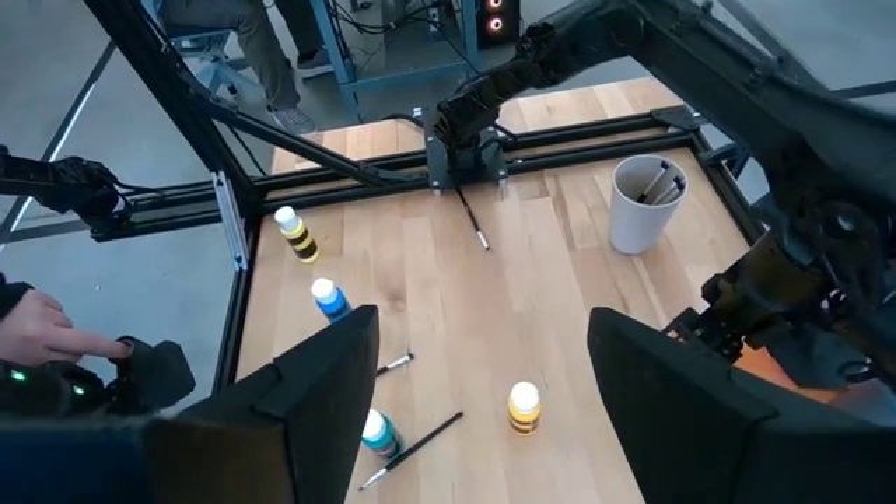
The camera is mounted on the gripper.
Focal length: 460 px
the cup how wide about 0.075 m
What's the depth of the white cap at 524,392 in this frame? about 0.443 m
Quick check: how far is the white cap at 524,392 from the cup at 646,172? about 0.326 m
